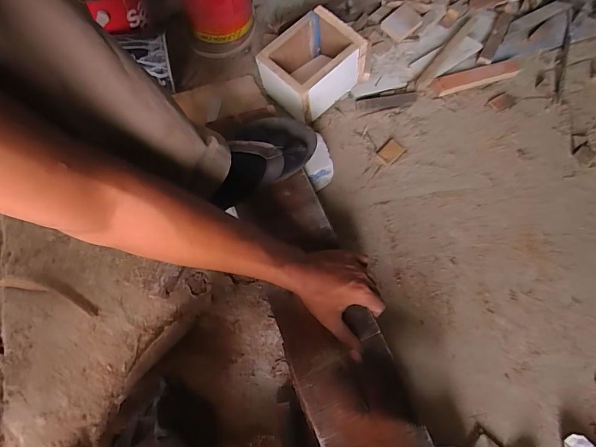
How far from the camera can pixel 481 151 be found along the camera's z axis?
2.386 feet

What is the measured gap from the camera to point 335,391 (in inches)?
17.79

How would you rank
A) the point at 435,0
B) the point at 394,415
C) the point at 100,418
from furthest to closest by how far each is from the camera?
the point at 435,0
the point at 100,418
the point at 394,415

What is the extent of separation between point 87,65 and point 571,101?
2.942ft

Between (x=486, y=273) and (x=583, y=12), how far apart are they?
0.752 m

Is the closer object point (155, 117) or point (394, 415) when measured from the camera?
point (155, 117)

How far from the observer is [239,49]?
817mm

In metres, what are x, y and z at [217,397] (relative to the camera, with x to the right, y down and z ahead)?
(-0.111, 0.241, 0.524)

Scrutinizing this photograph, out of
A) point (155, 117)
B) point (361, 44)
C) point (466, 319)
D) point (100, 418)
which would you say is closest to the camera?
point (155, 117)

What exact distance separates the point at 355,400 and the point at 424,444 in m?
0.088

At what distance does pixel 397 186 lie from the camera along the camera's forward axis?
0.683 m

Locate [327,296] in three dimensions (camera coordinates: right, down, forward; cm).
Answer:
(3.6, 8.9, 46.2)

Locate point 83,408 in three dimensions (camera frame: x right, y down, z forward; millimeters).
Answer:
(-290, 250, 513)

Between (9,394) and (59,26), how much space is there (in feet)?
1.724

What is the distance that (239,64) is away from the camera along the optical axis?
812 millimetres

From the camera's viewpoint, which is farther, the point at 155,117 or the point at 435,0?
the point at 435,0

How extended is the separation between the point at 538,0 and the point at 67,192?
1.099 meters

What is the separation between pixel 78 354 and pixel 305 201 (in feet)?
1.288

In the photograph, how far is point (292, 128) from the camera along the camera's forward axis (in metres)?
0.586

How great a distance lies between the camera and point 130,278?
58.4 cm

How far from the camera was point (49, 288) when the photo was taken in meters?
0.577

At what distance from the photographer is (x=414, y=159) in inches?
27.91

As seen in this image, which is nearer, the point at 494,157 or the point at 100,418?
the point at 100,418
